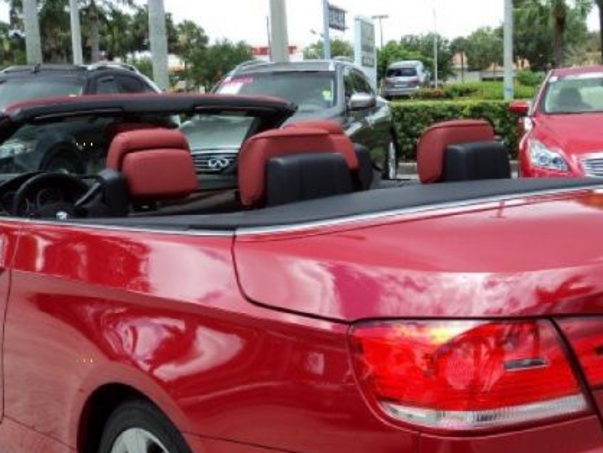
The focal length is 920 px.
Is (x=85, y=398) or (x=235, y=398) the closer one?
(x=235, y=398)

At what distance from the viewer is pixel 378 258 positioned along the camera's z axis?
188cm

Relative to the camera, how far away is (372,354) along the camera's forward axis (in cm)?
174

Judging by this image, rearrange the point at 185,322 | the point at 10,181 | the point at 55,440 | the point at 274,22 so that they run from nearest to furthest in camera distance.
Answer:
1. the point at 185,322
2. the point at 55,440
3. the point at 10,181
4. the point at 274,22

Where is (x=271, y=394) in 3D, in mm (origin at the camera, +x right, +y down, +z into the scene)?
(-61, 348, 1890)

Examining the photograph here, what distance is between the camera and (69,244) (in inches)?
105

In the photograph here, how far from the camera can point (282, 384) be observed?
1.87m

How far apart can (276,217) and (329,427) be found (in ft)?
2.25

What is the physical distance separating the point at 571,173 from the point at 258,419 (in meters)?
5.98

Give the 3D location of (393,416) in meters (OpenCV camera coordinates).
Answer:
(0.17, 0.36, 1.70)

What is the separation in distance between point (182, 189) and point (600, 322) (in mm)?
1833

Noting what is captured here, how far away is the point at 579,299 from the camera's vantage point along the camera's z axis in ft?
5.66

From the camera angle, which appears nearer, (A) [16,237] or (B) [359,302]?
(B) [359,302]

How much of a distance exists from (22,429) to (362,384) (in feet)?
5.39

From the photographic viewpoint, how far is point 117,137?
11.2 ft

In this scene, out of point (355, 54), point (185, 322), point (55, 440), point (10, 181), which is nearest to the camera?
point (185, 322)

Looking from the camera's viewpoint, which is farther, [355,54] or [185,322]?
[355,54]

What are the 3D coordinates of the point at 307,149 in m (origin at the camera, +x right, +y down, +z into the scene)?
(0.02, -0.24, 2.93)

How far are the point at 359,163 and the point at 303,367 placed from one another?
2211mm

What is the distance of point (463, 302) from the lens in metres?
1.71

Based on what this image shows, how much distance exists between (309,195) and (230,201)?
770mm

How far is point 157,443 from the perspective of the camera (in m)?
2.28

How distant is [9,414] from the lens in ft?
10.0
